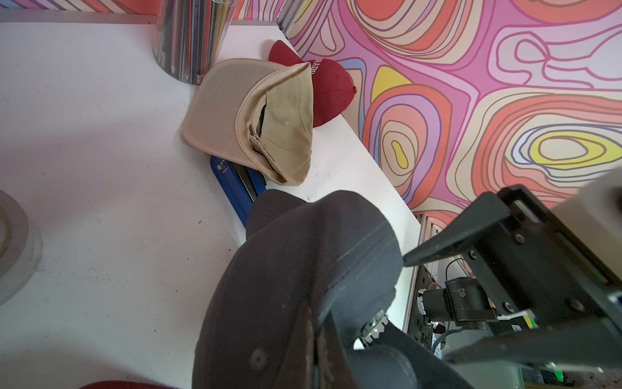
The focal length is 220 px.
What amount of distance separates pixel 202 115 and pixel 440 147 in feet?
1.985

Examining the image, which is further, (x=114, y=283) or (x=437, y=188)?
(x=437, y=188)

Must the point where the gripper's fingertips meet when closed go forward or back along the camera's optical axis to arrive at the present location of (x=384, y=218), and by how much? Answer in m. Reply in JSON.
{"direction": "forward", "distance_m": 0.020}

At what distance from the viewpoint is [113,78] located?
294 mm

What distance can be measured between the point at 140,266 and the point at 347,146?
19.54 inches

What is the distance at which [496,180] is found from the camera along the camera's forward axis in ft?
1.932

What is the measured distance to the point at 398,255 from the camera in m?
0.119

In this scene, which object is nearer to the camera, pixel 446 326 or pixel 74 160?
pixel 74 160

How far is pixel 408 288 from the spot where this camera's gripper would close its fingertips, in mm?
502

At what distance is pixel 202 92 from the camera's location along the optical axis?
1.146 ft

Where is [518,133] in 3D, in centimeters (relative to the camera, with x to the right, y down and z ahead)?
(49.6, -13.1, 52.3)

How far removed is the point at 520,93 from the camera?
49.0 cm

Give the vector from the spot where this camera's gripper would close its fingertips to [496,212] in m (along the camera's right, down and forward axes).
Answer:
(0.134, -0.036, 0.063)

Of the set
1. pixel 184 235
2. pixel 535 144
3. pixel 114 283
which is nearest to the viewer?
pixel 114 283

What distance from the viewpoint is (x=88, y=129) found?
255 millimetres

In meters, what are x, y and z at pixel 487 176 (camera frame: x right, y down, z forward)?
(0.480, -0.038, 0.595)

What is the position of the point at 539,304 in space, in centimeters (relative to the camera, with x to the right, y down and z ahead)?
(15.8, 7.4, 15.1)

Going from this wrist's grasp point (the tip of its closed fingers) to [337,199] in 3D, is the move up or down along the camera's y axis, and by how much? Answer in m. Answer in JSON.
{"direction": "up", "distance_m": 0.046}

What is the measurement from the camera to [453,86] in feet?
1.781

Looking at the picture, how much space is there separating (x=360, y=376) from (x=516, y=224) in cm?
15.6

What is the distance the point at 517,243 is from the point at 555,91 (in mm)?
530

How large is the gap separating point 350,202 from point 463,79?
0.597 m

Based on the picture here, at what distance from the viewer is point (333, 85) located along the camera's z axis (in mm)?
503

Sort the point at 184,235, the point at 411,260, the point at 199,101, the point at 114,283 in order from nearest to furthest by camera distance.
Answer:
the point at 411,260 < the point at 114,283 < the point at 184,235 < the point at 199,101

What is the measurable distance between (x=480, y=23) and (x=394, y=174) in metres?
0.395

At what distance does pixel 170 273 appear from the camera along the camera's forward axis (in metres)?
0.248

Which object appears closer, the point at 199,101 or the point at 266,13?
the point at 199,101
